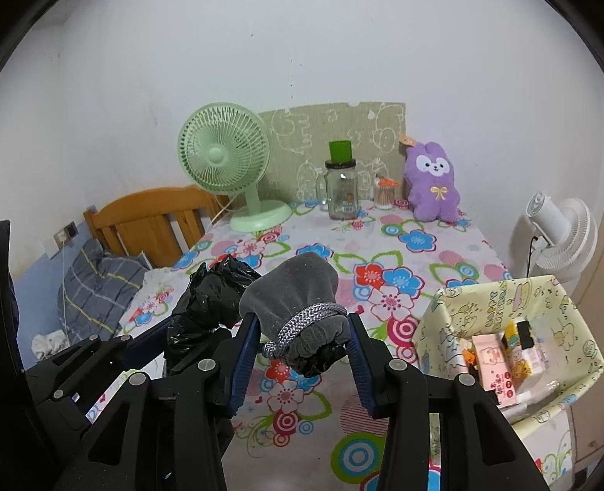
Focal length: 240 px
closest to lens, the grey velvet drawstring pouch located at (296, 295) or the purple plush rabbit located at (432, 180): the grey velvet drawstring pouch
distance from camera to the cotton-swab pot located at (385, 195): 56.9 centimeters
the green fan located at (226, 157) to the black bag located at (211, 295) straight line: 38.7 centimeters
the purple plush rabbit located at (432, 180)–the cotton-swab pot located at (385, 195) distance: 13.1 centimeters
the spot at pixel (221, 305) camera depth: 12.9 centimeters
camera depth of the green fan located at (226, 157): 44.2 centimeters
camera-to-black bag located at (211, 295) distance: 13.1 centimeters
distance between the spot at pixel (196, 84) and the spot at pixel (210, 312): 73.7 centimeters
